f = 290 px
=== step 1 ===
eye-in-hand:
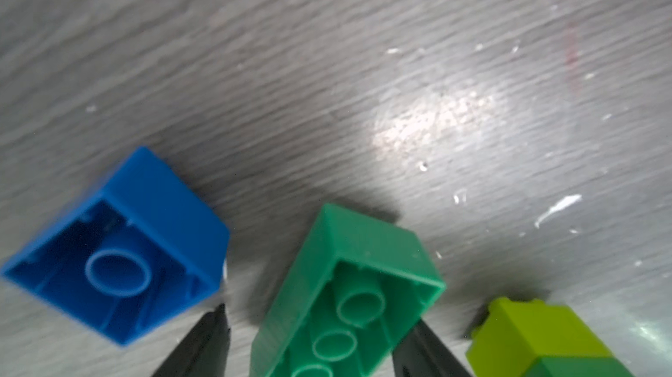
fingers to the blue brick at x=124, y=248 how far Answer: 2.4 in
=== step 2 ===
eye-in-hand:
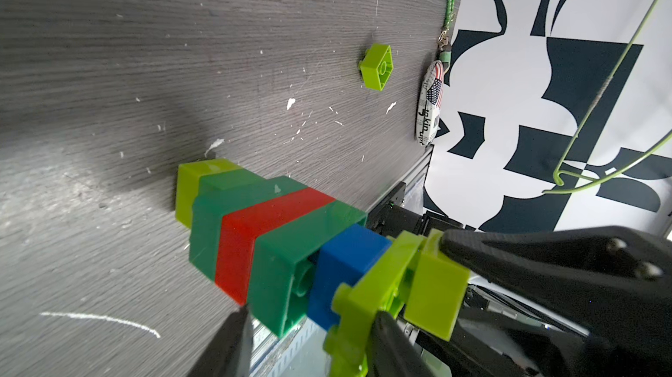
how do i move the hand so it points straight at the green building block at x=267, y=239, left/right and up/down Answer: left 0.5 in, up 0.6 in
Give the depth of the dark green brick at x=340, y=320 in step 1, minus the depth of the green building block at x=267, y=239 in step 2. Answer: -1.3 in
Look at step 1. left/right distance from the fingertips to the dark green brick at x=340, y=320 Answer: right 0.4 in
